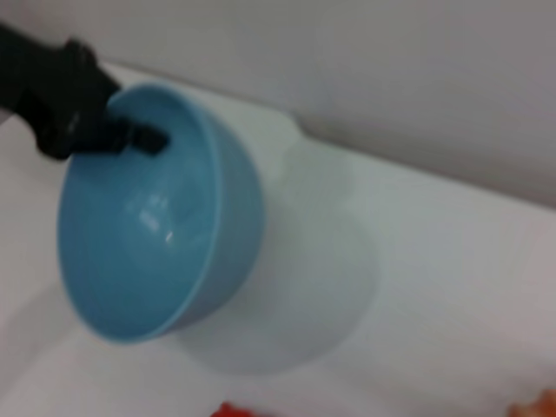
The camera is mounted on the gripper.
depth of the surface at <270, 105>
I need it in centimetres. Looks like 54.3 centimetres.
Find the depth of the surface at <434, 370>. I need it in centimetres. Depth: 36.3 centimetres.
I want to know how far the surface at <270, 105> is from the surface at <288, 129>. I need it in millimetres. About 34 millimetres, straight-line.
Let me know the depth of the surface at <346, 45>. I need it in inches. Estimated at 16.6 inches.
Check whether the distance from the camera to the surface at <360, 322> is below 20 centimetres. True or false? False
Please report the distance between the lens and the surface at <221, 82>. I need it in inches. Roughly 22.0 inches.
